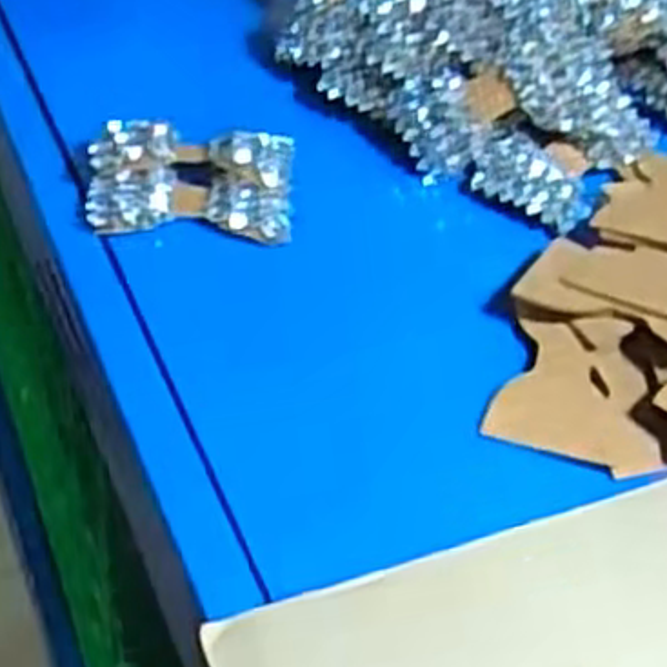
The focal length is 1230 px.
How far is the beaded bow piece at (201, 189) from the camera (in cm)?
53.5
